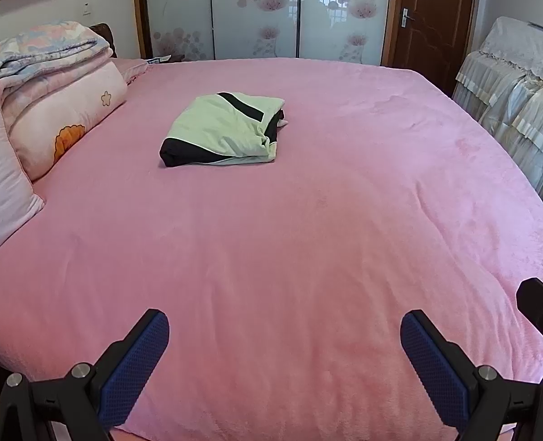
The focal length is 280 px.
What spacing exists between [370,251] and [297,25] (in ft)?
6.89

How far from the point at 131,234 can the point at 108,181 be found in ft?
0.75

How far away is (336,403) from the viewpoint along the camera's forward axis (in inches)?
10.27

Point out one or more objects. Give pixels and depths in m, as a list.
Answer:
- pink bed [306,266]: 0.399 m
- folded green-and-black garment [224,130]: 0.623 m

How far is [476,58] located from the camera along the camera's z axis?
1417mm

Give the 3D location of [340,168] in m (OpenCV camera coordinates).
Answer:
(0.145, -0.111, 0.571)

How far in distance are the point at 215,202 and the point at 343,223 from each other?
9.16 inches

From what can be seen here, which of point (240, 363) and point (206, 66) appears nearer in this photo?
point (240, 363)

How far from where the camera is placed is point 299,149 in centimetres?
62.8

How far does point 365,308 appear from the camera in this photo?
34.3cm

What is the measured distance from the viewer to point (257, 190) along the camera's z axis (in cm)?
52.9

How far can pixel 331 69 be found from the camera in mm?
1148

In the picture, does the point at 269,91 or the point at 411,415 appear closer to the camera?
the point at 411,415

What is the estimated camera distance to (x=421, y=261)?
1.274 ft

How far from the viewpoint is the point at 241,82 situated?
1046mm

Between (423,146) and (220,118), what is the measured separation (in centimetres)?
52.7

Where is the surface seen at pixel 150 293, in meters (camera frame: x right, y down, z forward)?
(-0.181, 0.107, 0.379)

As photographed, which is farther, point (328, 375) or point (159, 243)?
point (159, 243)
